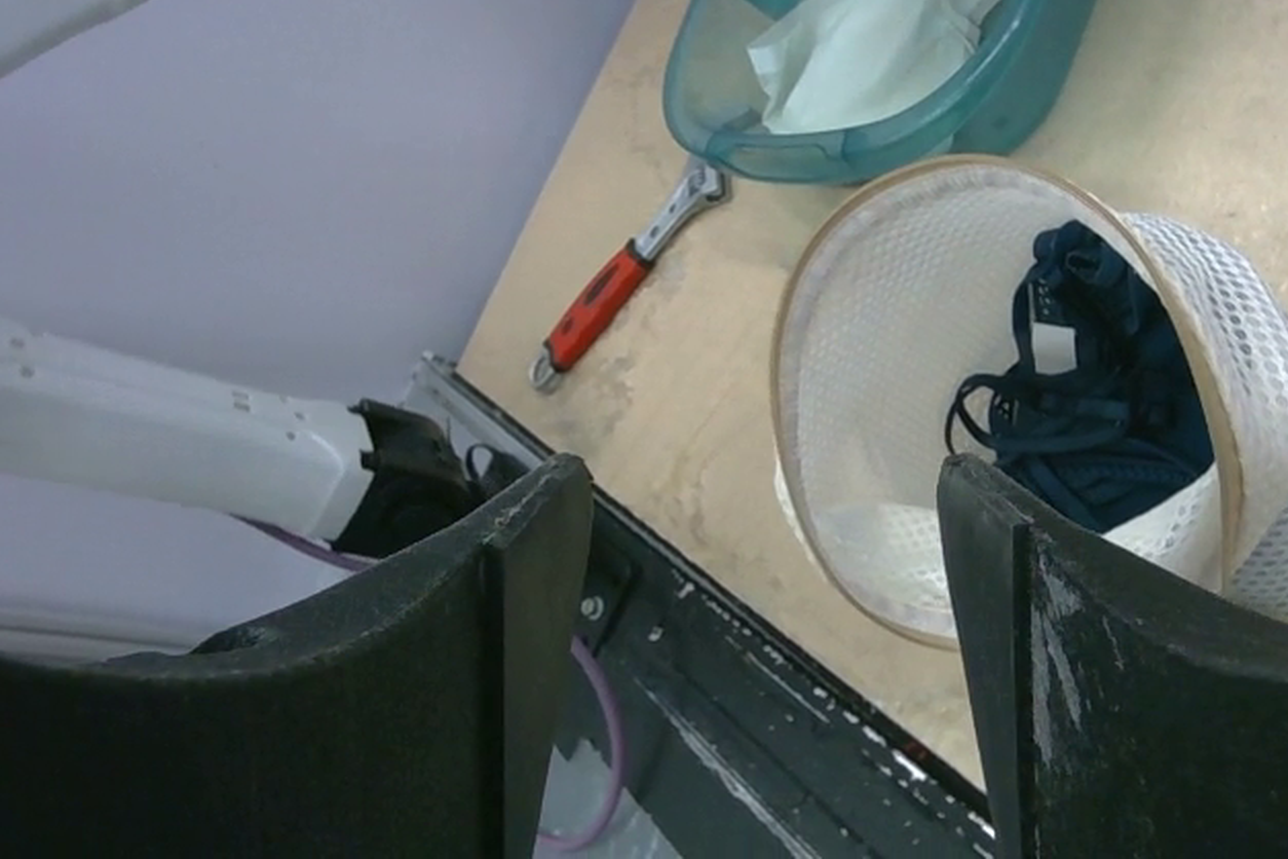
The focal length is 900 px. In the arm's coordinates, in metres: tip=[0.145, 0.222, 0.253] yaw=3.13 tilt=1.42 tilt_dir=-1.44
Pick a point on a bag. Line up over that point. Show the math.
Bag: pixel (1282, 407)
Where the gripper would land: (1225, 657)
Offset right in the image ~ 0.054 m
Offset up in the image ~ 0.045 m
Image right, in the arm's axes = (cos(yaw), sin(yaw)) = (cos(3.13), sin(3.13)) = (-1.000, 0.012)
Image up, in the arm's axes = (-sin(yaw), cos(yaw)) = (-0.012, -1.000)
Move = offset right * image right + offset up * image up = 0.054 * (-1.000, 0.012) + 0.045 * (-0.012, -1.000) = (-0.055, -0.044) m
Goal = tip + move = (0.145, 0.222) + (-0.055, -0.044) = (0.090, 0.178) m
Length of the move = sqrt((-0.055)**2 + (-0.044)**2) = 0.070 m
Already lined up (within 0.02 m)? 0.070 >= 0.02, so no
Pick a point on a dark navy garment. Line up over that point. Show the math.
Dark navy garment: pixel (1097, 407)
Where the gripper would land: (1225, 657)
Offset right in the image ~ -0.015 m
Offset up in the image ~ 0.088 m
Image right, in the arm's axes = (cos(yaw), sin(yaw)) = (cos(3.13), sin(3.13)) = (-1.000, 0.012)
Image up, in the arm's axes = (-sin(yaw), cos(yaw)) = (-0.012, -1.000)
Move = offset right * image right + offset up * image up = -0.015 * (-1.000, 0.012) + 0.088 * (-0.012, -1.000) = (0.014, -0.088) m
Goal = tip + move = (0.145, 0.222) + (0.014, -0.088) = (0.159, 0.134) m
Length of the move = sqrt(0.014**2 + (-0.088)**2) = 0.089 m
Already lined up (within 0.02 m)? 0.089 >= 0.02, so no
